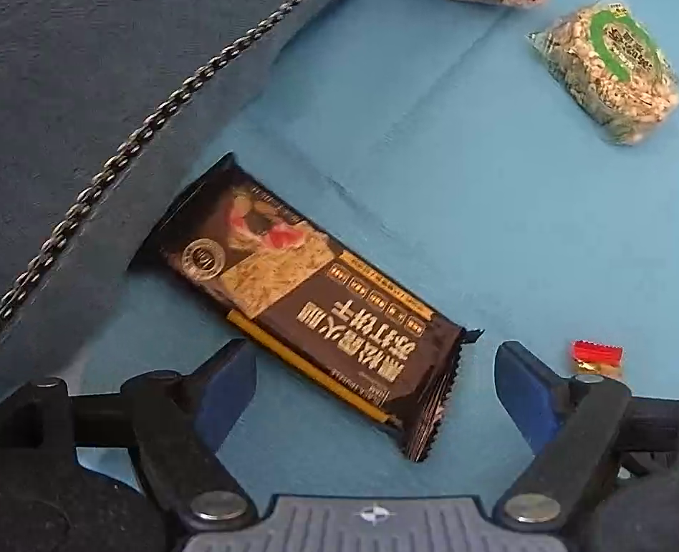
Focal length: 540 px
Seen from the camera, the spot at pixel (581, 83) lies at a depth of 25 cm.
The camera sees the spot at pixel (137, 353) at a depth of 17 cm.
The vector from the spot at pixel (113, 306) to the spot at pixel (581, 83) has a length of 25 cm.
The distance from the spot at pixel (338, 253) to the spot at pixel (402, 374) is 5 cm.
Between the spot at pixel (338, 253) and the spot at pixel (179, 431), the one that comes first in depth is the spot at pixel (179, 431).
